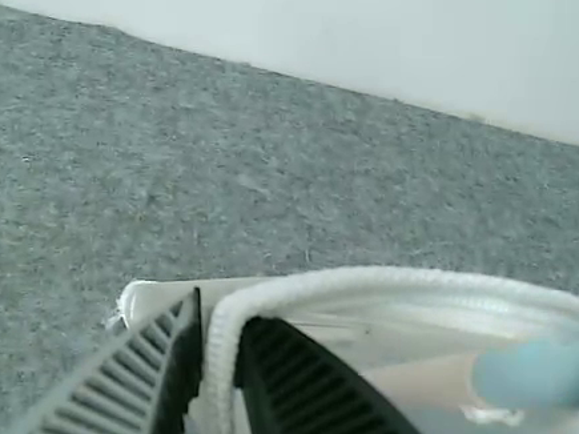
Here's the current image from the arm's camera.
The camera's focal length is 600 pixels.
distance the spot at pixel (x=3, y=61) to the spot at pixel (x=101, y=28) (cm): 8.4
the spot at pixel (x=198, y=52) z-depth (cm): 51.0
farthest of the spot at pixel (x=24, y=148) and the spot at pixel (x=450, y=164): spot at pixel (x=450, y=164)
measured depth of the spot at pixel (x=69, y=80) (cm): 45.9
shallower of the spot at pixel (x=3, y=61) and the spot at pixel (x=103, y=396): spot at pixel (x=103, y=396)
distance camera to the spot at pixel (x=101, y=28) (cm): 49.6
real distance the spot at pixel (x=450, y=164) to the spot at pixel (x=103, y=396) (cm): 44.9
